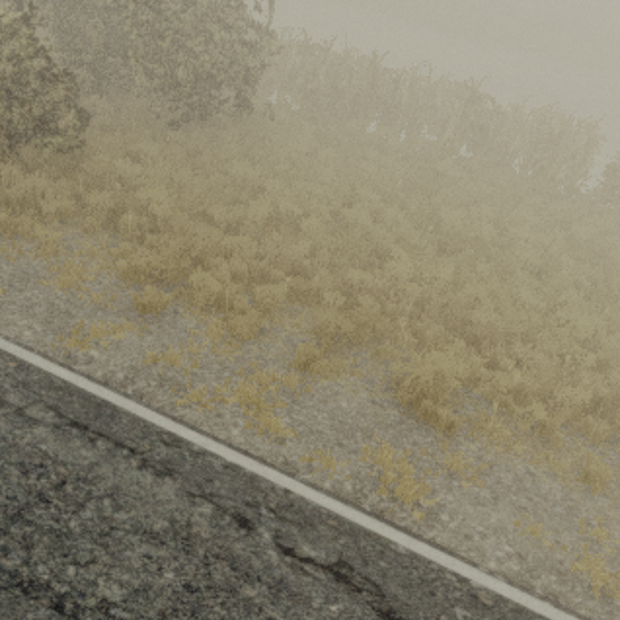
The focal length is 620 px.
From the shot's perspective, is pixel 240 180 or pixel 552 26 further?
pixel 552 26

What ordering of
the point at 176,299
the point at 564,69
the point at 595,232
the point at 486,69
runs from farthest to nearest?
the point at 564,69 > the point at 486,69 > the point at 595,232 > the point at 176,299

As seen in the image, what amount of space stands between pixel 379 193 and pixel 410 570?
9.39 meters

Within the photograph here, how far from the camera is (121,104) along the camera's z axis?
16.3 m

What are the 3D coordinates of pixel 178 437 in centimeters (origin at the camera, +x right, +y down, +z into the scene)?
(-136, 133, 625)

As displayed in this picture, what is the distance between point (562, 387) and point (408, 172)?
8.15 meters

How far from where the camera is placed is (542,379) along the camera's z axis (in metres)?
8.40

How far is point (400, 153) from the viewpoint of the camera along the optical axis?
57.3 ft

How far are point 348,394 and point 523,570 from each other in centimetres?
291

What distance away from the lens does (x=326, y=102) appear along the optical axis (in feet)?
65.8

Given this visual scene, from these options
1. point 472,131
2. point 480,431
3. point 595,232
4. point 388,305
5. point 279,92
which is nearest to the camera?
point 480,431

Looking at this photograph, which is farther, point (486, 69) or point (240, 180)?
point (486, 69)

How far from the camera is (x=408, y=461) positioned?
6.90 metres

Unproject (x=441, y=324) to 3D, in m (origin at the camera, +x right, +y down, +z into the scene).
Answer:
(1.99, 0.29, 9.71)

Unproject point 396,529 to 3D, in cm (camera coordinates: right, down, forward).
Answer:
(83, 212, 578)

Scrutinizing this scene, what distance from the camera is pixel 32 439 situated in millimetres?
5746

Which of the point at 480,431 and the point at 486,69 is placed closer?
the point at 480,431

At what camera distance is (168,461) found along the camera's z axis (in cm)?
590

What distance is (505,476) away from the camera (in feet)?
23.0

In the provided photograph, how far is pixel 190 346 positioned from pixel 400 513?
341 centimetres

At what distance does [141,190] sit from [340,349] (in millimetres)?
5436

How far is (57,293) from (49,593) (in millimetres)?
4970
